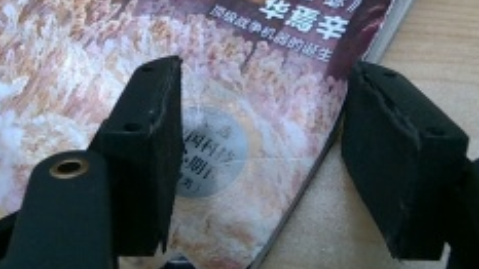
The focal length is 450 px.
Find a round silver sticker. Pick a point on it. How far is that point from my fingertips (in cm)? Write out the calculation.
Where the fingertips would meet: pixel (262, 116), depth ≈ 11.2 cm
Round silver sticker: pixel (208, 148), depth ≈ 9.6 cm
Ahead = object depth − fingertip depth = 9.6 − 11.2 = -1.6 cm
Right of the fingertips ≈ -1.3 cm
Down from the fingertips ≈ 0.6 cm
Straight-line distance = √(ahead² + right² + down²) = √((-1.6)² + (-1.3)² + 0.6²) = 2.1 cm
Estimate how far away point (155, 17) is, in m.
0.12
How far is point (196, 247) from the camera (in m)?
0.09
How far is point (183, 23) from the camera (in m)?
0.12
